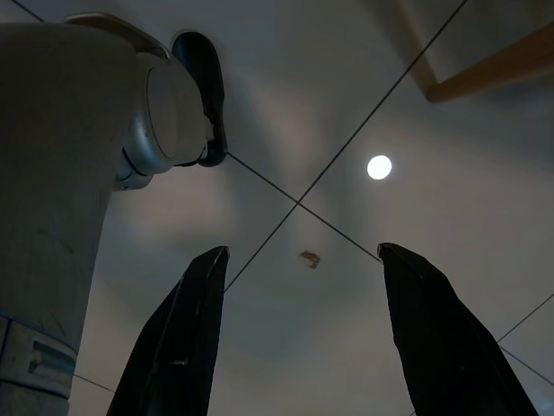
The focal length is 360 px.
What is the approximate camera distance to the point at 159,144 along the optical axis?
22.6 cm

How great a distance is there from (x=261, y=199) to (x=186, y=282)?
56.5 cm

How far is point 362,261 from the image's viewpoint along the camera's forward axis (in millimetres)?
704

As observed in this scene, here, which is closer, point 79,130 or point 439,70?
point 79,130

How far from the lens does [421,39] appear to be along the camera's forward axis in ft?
1.879

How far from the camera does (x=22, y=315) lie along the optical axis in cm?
9.0

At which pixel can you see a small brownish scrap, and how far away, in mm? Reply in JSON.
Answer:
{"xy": [310, 257], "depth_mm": 697}

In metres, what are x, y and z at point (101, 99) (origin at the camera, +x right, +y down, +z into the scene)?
(-0.073, -0.045, 0.150)

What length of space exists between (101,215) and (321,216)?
0.546 m

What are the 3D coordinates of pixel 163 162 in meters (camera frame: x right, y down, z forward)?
(-0.072, -0.030, 0.233)

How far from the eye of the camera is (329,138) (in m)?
0.616

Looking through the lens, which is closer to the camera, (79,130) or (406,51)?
(79,130)

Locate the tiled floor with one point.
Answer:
[347,92]

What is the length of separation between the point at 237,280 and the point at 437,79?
0.496m

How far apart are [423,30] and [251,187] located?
0.373 metres

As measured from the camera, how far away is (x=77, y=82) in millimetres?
136

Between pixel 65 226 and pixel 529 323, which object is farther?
pixel 529 323

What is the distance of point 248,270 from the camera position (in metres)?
0.693

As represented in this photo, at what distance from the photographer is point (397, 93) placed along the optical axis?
600 mm
